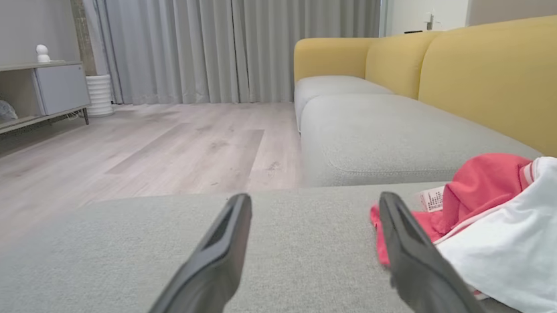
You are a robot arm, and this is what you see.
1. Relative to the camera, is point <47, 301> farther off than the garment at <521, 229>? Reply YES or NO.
YES
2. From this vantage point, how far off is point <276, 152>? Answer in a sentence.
The photo places point <276, 152> at a depth of 191 cm.
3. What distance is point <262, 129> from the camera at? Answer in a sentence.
Point <262, 129> sits 249 cm from the camera.
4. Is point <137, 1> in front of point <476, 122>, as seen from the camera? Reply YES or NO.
NO
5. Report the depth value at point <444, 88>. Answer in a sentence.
Point <444, 88> lies at roughly 136 cm from the camera.
